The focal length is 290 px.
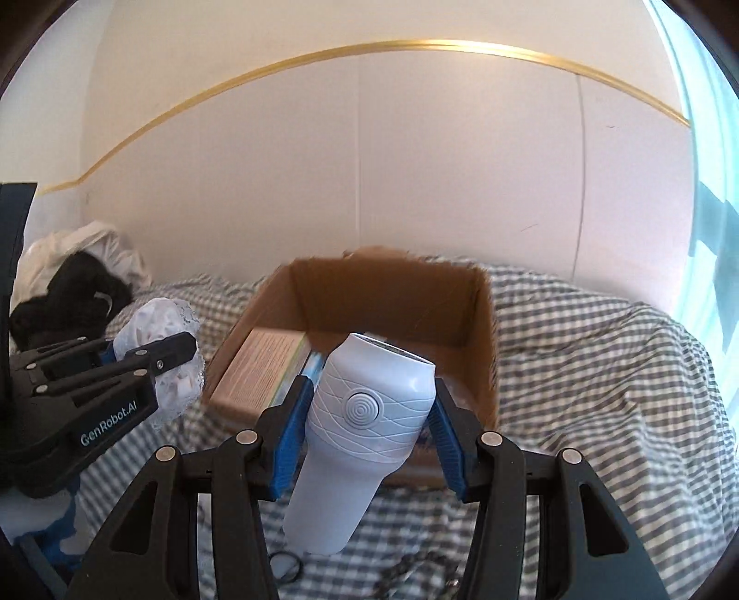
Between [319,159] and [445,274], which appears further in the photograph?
[319,159]

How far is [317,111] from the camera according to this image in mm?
412

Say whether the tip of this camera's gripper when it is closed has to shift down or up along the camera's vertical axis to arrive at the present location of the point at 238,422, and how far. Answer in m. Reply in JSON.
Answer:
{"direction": "down", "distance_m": 0.071}

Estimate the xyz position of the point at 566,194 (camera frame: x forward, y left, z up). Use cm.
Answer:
(36.7, -33.1, 19.3)

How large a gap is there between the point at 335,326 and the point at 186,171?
53.0cm

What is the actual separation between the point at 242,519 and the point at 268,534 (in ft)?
0.888

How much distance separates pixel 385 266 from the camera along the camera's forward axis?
35.5cm

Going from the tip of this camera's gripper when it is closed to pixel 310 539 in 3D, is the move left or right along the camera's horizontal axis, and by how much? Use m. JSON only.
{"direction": "left", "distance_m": 0.025}

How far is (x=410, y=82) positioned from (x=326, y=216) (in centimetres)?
28.8

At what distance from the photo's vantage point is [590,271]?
403 millimetres

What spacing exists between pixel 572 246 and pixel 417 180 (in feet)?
0.978

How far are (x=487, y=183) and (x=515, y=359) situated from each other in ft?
0.916

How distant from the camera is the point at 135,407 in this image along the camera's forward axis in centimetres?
7.6

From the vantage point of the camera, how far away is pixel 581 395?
0.298 meters

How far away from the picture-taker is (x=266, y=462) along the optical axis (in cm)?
6.6

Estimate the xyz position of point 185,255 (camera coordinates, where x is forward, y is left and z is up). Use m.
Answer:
(0.621, 0.478, 0.138)

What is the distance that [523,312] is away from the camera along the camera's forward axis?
0.362m

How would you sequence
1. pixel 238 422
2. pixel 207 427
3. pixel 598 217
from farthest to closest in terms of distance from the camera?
pixel 598 217
pixel 207 427
pixel 238 422

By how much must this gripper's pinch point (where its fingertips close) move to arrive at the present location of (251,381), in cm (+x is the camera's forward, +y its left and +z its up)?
(13.0, 11.9, -3.6)

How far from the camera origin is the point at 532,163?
365 mm

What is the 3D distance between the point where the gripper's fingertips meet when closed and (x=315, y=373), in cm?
19.5

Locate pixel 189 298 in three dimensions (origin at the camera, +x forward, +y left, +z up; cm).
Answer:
(49.2, 36.4, 2.1)

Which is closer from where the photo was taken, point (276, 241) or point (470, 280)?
point (470, 280)

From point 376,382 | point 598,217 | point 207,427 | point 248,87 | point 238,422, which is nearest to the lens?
point 376,382

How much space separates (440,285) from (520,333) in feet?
0.455

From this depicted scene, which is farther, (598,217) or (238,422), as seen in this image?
(598,217)

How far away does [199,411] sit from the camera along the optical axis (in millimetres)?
337
